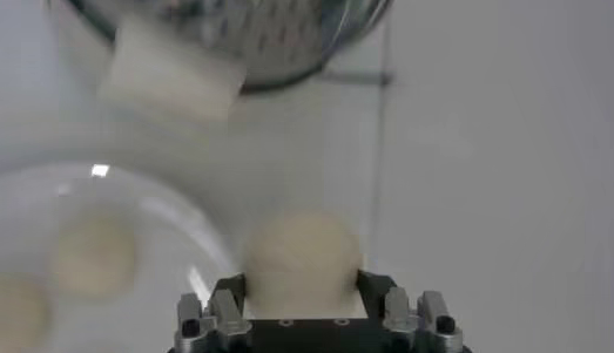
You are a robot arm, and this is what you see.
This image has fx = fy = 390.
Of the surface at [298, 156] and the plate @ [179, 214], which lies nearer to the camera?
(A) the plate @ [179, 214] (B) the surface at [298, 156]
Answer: A
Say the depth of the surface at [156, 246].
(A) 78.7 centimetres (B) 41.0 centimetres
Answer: B
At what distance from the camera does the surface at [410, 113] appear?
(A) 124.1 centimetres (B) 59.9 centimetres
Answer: B
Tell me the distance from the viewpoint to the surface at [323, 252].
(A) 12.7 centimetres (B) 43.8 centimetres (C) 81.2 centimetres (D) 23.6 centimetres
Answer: D
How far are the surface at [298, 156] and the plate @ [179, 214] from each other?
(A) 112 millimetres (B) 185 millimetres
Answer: B
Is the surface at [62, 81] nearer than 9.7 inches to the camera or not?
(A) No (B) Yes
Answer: A
